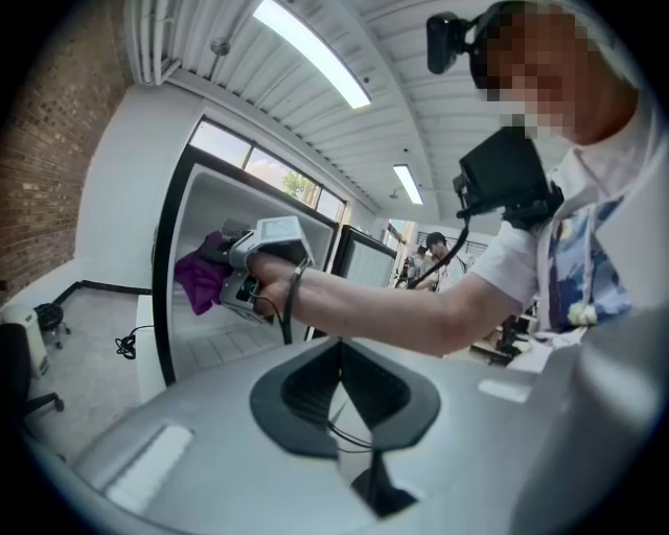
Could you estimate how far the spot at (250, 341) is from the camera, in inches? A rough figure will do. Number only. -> 17
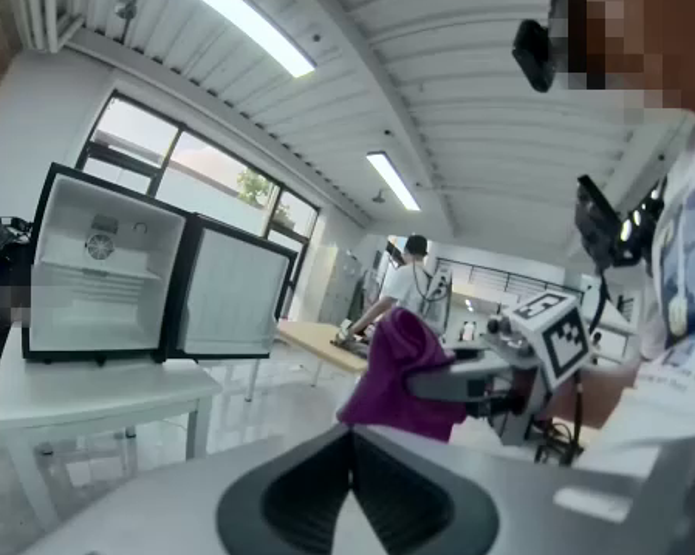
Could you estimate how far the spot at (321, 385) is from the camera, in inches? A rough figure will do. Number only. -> 96
